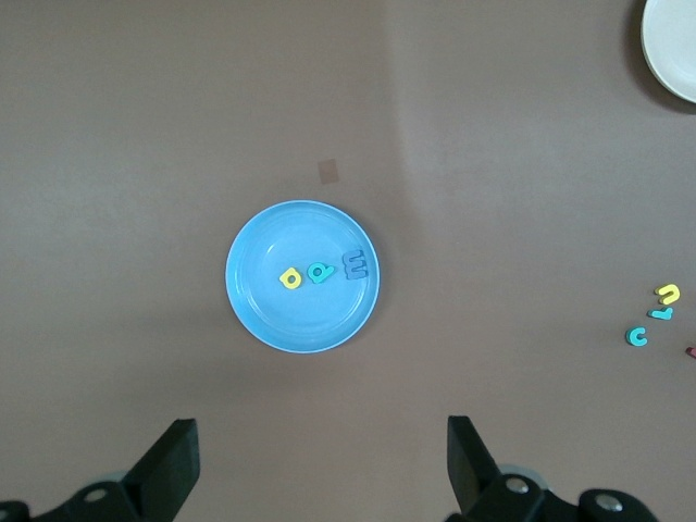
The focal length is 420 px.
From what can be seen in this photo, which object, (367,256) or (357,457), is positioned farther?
(357,457)

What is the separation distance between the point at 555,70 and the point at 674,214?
24.4 cm

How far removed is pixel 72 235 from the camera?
56.9 centimetres

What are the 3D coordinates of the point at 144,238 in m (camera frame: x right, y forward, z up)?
(-0.280, 0.567, 0.037)

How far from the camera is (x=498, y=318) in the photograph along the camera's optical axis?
56.3cm

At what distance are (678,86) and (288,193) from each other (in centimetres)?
50.2

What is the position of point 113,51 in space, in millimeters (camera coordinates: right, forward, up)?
(-310, 545, 280)

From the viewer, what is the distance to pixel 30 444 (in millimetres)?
598

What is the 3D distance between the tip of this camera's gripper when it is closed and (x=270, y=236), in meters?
0.411

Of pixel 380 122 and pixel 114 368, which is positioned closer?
pixel 380 122

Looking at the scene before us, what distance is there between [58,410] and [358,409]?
1.397ft

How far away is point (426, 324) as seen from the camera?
56.6 cm

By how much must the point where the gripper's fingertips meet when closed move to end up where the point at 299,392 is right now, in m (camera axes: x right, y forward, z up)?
(-0.061, 0.416, -0.112)

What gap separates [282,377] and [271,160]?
0.963ft

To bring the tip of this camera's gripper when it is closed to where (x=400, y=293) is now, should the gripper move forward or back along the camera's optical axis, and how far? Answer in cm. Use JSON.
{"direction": "forward", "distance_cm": 39.9}

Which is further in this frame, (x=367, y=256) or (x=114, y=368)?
(x=114, y=368)

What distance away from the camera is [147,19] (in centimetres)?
54.0

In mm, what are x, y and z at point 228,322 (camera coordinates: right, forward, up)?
(-167, 574, -77)

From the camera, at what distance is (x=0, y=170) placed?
0.564 m

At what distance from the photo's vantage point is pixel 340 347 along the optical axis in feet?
1.879

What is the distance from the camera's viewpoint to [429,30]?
531mm

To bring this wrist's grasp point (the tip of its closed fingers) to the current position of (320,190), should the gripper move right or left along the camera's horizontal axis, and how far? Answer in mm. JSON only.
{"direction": "left", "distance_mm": 31}

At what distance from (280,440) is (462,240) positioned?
1.222 ft

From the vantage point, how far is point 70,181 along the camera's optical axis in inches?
22.15

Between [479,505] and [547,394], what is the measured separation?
1.779 feet
